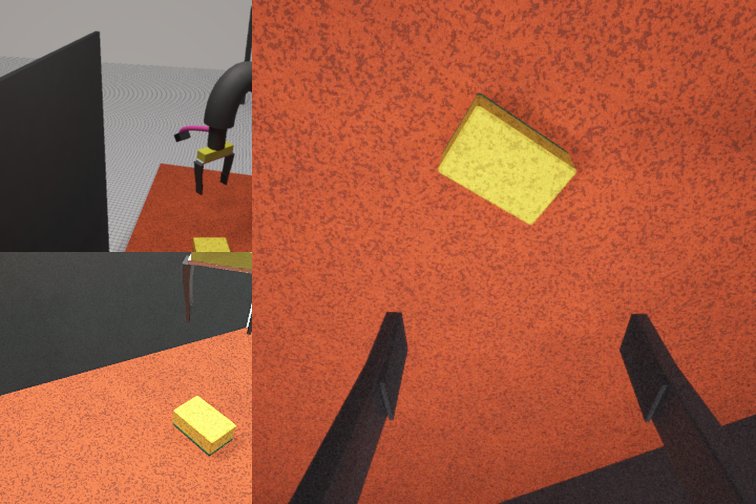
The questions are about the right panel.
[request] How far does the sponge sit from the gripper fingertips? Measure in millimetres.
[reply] 189 millimetres
